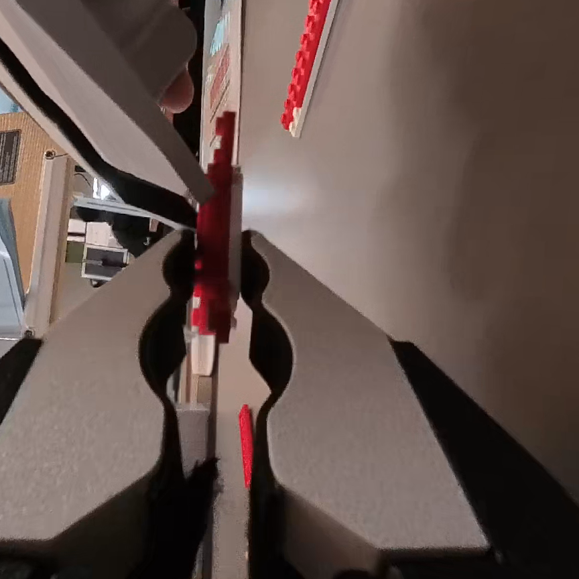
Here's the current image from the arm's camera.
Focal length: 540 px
Q1. Which lies at the greater depth: the spot at (151, 199) or the spot at (522, 10)? Reply in plain English.
A1. I think the spot at (151, 199).

Q2. I'm checking: the assembly at (212, 260) further than 300 mm from the camera?
A2. Nope

Q3. What's the distance to the spot at (324, 443) from the camera position? In mm, please. Reply in plain English.
A3. Around 78 mm.

Q4. What's the range from the camera to the spot at (214, 450)? In mm, please. Reply in plain English.
A4. It's 462 mm away.

Q5. Report the depth value at the spot at (327, 553). In mm, please. Reply in plain English.
A5. I'd estimate 69 mm.

Q6. What distance separates the spot at (484, 499) from the camera? In mm, please. Reply in plain English.
A6. The camera is 74 mm from the spot at (484, 499).

Q7. Depth to the spot at (393, 152), please. In mm, please. Reply in plain English.
A7. It's about 182 mm away.

Q8. In the actual world, the spot at (151, 199) is how far from the spot at (214, 450)? In mm, please. Reply in plain English.
A8. That's roughly 352 mm.

